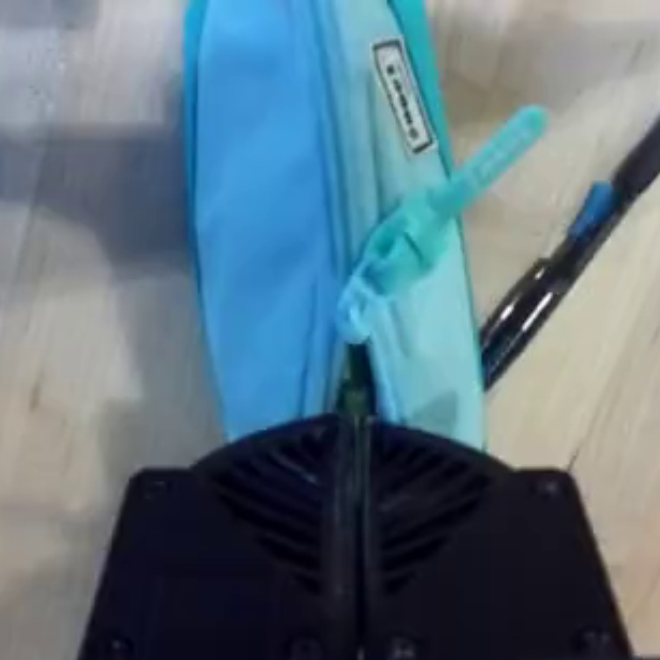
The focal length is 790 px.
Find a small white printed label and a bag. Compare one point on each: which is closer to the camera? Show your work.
Small white printed label: pixel (390, 54), depth ≈ 21.9 cm
Bag: pixel (327, 196), depth ≈ 19.4 cm
Depths: 19.4 < 21.9
Closer to the camera: bag
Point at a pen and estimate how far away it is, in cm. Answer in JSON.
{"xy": [514, 323], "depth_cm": 29.7}
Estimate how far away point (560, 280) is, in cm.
29.6
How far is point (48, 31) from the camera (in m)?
0.247
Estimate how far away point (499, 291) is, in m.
0.300
